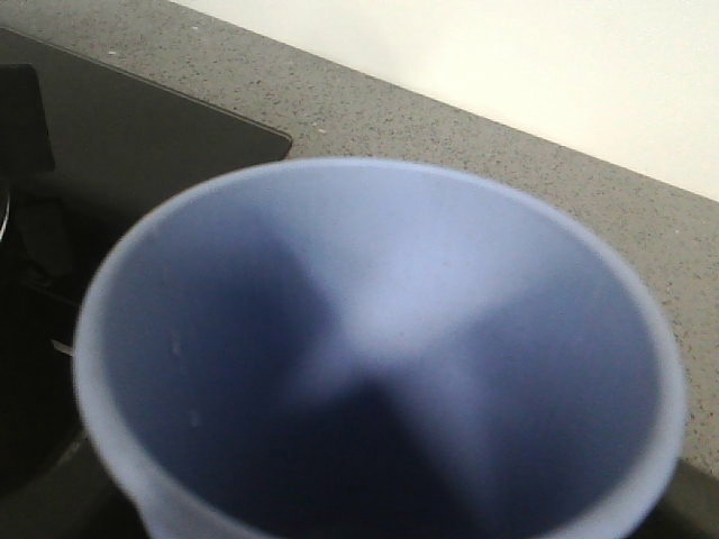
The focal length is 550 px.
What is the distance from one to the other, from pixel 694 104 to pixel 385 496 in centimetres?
34.1

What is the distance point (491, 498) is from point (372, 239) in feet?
0.225

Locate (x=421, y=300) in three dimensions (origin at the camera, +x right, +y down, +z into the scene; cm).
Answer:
(1.4, 1.1, 13.6)

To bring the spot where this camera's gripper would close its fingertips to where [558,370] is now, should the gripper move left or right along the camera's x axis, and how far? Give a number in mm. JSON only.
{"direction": "right", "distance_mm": 35}

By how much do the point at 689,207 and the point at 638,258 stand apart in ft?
0.273

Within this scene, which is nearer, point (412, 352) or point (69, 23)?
point (412, 352)

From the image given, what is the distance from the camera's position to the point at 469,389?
0.105 meters

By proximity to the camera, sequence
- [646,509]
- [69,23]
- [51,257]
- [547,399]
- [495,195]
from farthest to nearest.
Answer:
[69,23] > [51,257] > [495,195] > [547,399] > [646,509]

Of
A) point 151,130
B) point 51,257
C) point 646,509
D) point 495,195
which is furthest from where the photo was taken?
point 151,130

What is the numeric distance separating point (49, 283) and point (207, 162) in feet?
0.330

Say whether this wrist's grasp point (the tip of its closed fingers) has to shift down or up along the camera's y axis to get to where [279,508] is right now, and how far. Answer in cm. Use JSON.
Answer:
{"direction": "down", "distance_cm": 1.9}

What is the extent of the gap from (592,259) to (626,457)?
0.129 ft

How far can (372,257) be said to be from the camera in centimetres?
13.7

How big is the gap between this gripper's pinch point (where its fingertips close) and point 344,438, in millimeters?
22

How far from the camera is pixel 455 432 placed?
0.106 meters

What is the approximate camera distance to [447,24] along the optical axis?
1.207ft

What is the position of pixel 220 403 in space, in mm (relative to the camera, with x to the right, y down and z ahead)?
(-29, 30, 112)

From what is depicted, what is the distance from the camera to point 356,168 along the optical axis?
0.428 feet

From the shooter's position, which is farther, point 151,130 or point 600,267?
point 151,130

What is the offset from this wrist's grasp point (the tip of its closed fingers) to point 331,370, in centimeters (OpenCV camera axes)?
(-0.9, -0.4, 1.9)

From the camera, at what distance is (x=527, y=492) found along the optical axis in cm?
7.4

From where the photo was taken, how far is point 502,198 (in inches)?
4.89

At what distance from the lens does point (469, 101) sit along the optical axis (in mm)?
400

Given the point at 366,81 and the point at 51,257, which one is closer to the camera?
the point at 51,257

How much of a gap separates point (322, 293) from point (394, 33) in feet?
0.977

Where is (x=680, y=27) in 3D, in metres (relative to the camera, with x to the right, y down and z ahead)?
(0.188, -0.137, 0.330)

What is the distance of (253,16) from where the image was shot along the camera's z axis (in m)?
0.403
